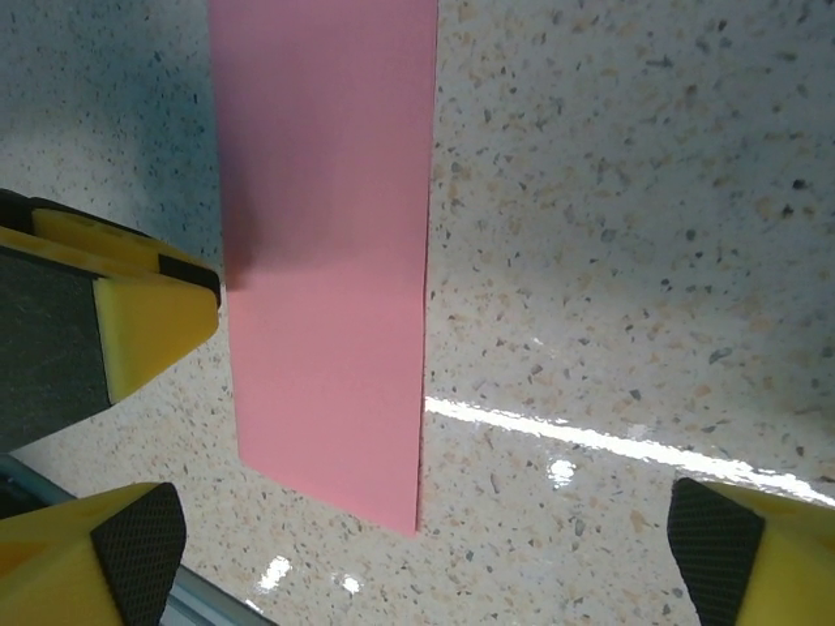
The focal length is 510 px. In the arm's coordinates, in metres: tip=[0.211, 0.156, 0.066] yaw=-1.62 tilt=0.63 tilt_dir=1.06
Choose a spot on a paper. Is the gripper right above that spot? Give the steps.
Paper: at (326, 261)
Where the gripper would land: (543, 407)
Error right in the image: about -0.079 m
Error up in the image: about 0.037 m
Image right, in the arm's axes = (cos(yaw), sin(yaw)) = (cos(-1.62), sin(-1.62)) = (-0.049, -0.999)
Image up, in the arm's axes = (-sin(yaw), cos(yaw)) = (0.999, -0.049)
Move = error right * image right + error up * image up = -0.079 * (-0.049, -0.999) + 0.037 * (0.999, -0.049) = (0.041, 0.077) m
Target = tip + move = (0.211, 0.156) + (0.041, 0.077) = (0.252, 0.233) m
Length of the move = sqrt(0.041^2 + 0.077^2) = 0.087 m
Lined up (within 0.02 m)? 0.087 >= 0.02, so no
